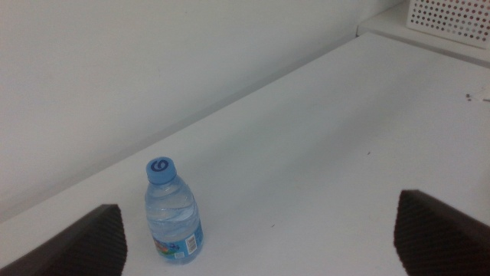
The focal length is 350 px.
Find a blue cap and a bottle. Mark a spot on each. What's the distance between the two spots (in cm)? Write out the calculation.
Blue cap: at (161, 167), depth ≈ 39.0 cm
Bottle: at (172, 211), depth ≈ 40.6 cm
Difference in the image plane ≈ 5.4 cm
Depth difference = 40.6 − 39.0 = 1.6 cm
Distance = √(difference in the image plane² + depth difference²) = √(5.4² + 1.6²) = 5.6 cm
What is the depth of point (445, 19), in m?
0.901
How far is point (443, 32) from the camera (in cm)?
92.0
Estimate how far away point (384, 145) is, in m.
0.611
